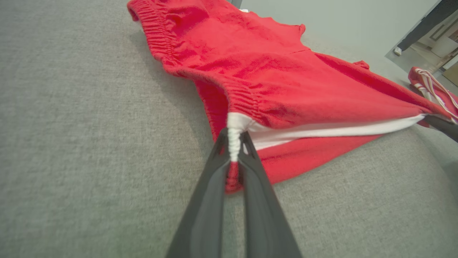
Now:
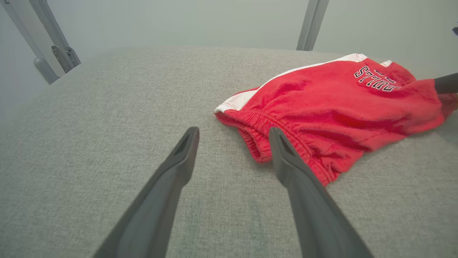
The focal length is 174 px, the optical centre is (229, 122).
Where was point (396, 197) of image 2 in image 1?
[328, 190]
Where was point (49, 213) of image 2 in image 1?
out of view
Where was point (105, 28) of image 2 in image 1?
out of view
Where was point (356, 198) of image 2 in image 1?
[288, 201]
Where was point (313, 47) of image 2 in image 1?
hidden
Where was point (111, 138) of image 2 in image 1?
out of view
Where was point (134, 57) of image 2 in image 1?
out of view
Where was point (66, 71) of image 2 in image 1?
out of view
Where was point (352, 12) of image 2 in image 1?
out of view
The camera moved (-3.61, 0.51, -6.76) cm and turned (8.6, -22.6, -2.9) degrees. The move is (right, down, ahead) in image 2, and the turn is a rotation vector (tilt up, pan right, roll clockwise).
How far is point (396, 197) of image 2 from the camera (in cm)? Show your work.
Match in image 1: (328, 190)
Lens distortion: too large to triangulate
Depth ≈ 15.3 cm
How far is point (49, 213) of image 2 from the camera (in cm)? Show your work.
Match in image 1: out of view, so can't triangulate
Depth ≈ 14.4 cm
